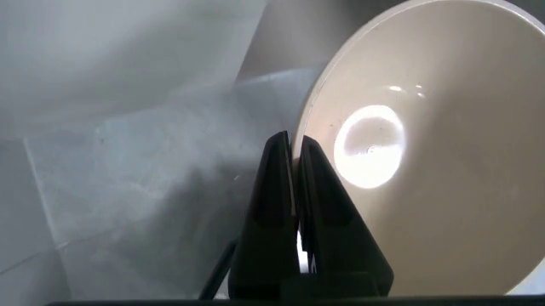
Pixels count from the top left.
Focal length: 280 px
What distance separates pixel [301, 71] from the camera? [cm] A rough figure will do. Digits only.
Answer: 70
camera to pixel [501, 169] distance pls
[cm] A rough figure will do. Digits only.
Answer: 14
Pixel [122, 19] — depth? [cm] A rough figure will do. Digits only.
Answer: 21
